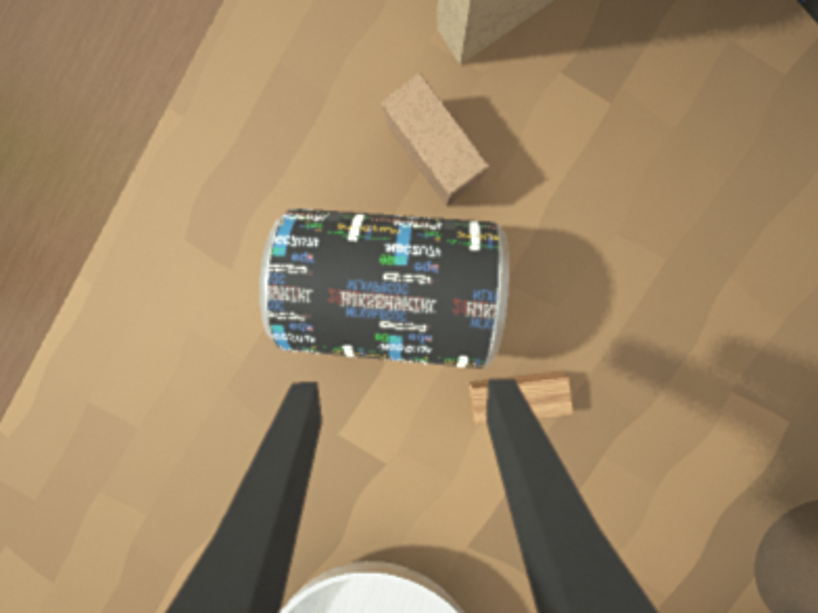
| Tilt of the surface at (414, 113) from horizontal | 0° |
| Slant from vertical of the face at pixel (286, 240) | 59° |
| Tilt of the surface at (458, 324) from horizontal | 19° |
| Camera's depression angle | 85° |
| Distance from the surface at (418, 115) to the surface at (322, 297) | 0.103 m |
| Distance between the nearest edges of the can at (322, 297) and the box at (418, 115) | 0.011 m |
